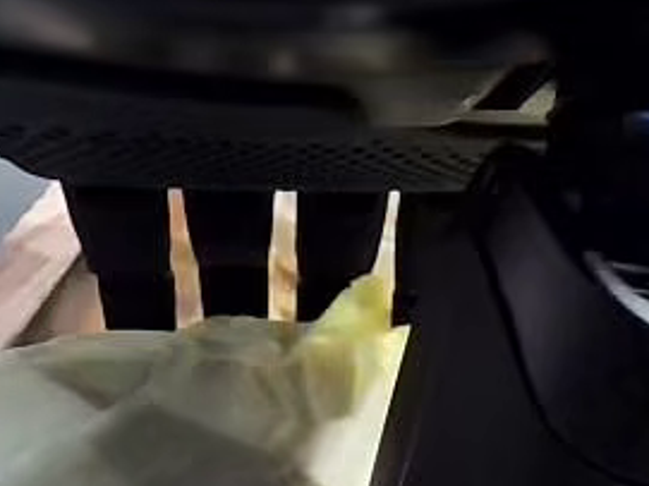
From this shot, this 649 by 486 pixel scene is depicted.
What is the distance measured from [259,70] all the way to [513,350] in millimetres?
26

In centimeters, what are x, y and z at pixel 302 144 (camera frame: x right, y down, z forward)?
(-0.2, -0.8, 6.5)

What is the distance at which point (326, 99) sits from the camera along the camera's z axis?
5.6cm

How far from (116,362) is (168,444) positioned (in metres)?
0.015

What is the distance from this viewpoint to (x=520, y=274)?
51 millimetres

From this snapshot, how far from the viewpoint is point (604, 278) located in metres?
0.047

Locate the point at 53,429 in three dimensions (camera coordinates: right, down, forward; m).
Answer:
(-0.032, 0.022, 0.080)

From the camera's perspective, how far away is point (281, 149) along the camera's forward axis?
6.6 cm

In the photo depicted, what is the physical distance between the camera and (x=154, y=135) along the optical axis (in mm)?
63

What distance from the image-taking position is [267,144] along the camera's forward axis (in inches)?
2.56

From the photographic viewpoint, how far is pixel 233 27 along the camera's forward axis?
0.050 m

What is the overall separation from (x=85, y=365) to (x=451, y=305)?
5.3 cm

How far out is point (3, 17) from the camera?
0.162 ft

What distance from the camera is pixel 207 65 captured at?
53 mm

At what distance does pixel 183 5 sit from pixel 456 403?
0.110 ft

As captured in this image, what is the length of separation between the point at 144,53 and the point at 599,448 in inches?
1.60

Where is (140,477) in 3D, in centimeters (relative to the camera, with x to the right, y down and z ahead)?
(-2.1, 2.6, 7.7)

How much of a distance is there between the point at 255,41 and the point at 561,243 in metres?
0.024
